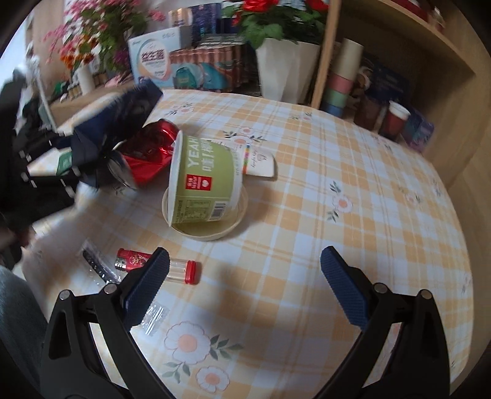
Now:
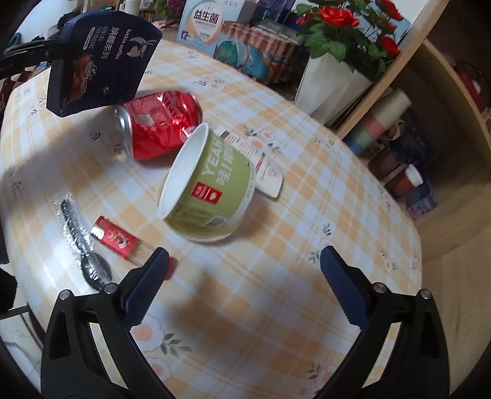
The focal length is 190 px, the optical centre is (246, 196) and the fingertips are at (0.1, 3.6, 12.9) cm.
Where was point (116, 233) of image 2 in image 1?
[137, 257]
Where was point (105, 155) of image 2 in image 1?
[109, 200]
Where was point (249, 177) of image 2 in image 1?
[232, 157]
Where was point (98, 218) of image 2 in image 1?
[118, 251]
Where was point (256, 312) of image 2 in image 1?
[295, 286]
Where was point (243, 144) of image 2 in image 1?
[226, 144]
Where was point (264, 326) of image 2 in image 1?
[308, 296]
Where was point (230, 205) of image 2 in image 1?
[224, 187]
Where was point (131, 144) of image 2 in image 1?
[130, 176]
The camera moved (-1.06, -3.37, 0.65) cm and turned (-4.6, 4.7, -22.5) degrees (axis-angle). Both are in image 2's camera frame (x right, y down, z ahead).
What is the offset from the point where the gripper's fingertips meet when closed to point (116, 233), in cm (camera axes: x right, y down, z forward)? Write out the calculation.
Same point in image 1: (137, 257)
Lens distortion: too large to triangulate
Depth ≈ 13.9 cm
Right of the camera ≈ -11.7 cm
Down from the camera ≈ 3.3 cm
Offset = (right, down, depth) - fingertips = (-11.7, 3.3, 13.9) - (0.1, 3.6, 12.9) = (-11.8, -0.3, 1.0) cm
Would closing now pinch that exact spot? no
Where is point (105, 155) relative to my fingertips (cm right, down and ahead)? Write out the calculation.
Same point in image 1: (109, 200)
Lens distortion: too large to triangulate
Depth ≈ 17.9 cm
Right of the camera ≈ -17.1 cm
Down from the camera ≈ -5.0 cm
Offset = (right, down, depth) - fingertips = (-17.1, -5.0, 17.9) - (0.1, 3.6, 12.9) = (-17.2, -8.6, 5.0) cm
Would closing now pinch that exact spot? no
